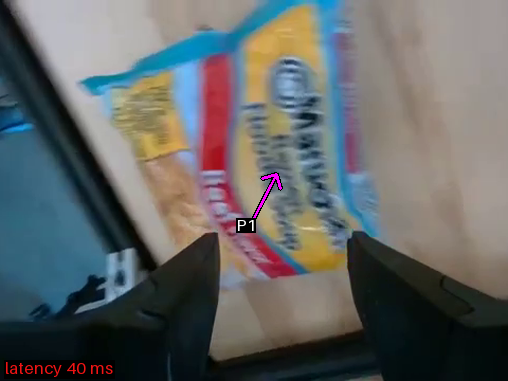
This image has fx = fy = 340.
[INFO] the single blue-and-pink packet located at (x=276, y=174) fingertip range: 5 cm
